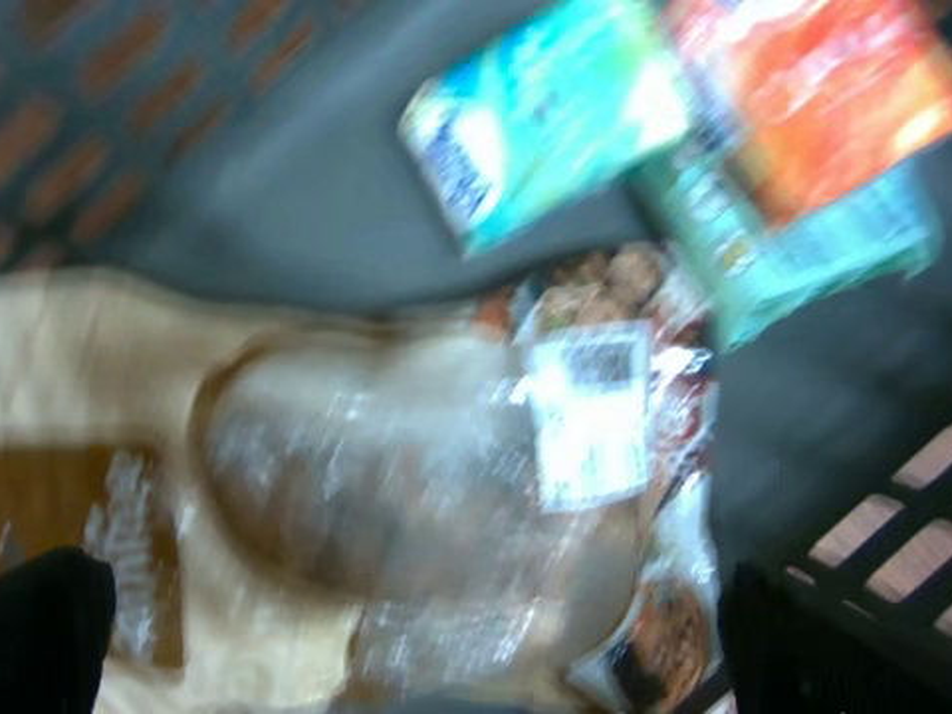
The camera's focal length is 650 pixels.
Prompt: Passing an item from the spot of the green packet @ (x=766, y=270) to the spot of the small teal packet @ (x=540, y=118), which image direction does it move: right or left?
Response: left

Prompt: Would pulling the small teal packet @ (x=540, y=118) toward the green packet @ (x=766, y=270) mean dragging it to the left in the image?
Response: no

